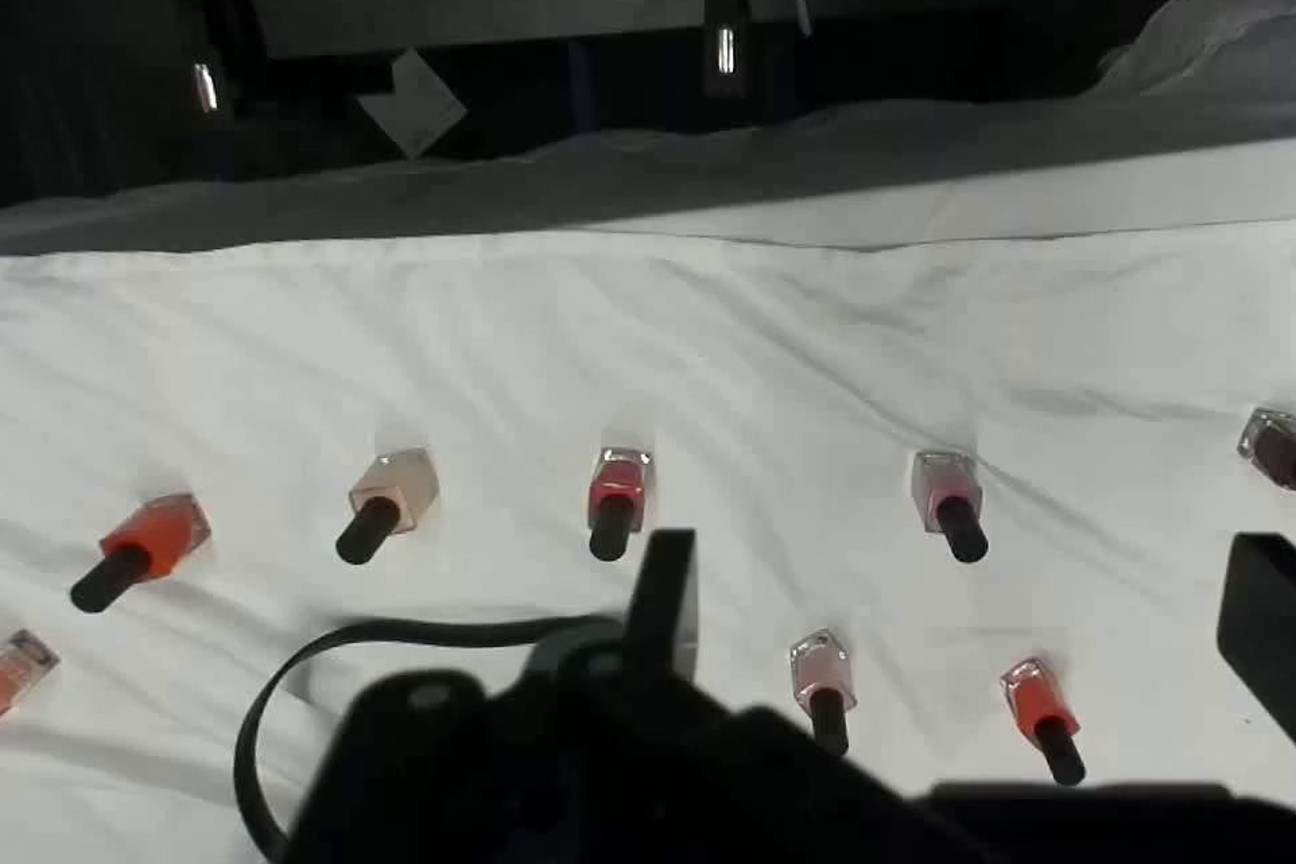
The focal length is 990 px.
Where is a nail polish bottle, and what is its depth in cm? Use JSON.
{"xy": [165, 531], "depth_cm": 49.5}
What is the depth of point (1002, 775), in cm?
60.7
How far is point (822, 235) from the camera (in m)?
0.48
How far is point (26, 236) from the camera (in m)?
0.49
